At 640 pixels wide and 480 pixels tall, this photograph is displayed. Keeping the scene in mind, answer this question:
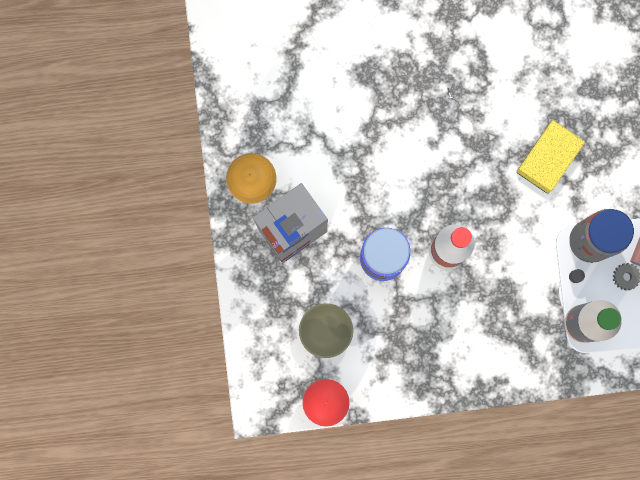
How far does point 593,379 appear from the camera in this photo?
6.742ft

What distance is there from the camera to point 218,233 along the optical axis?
2083 mm

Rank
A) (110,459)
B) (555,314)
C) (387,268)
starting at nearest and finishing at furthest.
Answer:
1. (387,268)
2. (555,314)
3. (110,459)

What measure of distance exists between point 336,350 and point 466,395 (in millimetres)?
228

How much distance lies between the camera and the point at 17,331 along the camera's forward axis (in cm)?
270.5

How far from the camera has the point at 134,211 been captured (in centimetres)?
273.1

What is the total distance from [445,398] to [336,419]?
7.57 inches

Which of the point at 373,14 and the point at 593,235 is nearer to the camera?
the point at 593,235

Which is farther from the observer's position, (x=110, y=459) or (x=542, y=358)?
(x=110, y=459)

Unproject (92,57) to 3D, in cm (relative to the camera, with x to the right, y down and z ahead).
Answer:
(-50.7, -40.6, 276.8)

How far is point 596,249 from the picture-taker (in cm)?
177.0

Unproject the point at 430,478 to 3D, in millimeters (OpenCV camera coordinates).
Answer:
(237, 512, 2668)

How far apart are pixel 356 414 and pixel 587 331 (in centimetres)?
46.2

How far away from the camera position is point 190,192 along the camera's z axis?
2.735 meters

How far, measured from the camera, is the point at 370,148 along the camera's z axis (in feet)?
6.879

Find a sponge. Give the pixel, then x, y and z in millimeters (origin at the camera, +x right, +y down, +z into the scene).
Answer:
(550,157), at (381, -136, 2055)

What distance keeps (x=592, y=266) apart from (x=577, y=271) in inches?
1.47

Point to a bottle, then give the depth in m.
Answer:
[593, 321], 1.737 m

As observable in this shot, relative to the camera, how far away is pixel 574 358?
2.059 metres
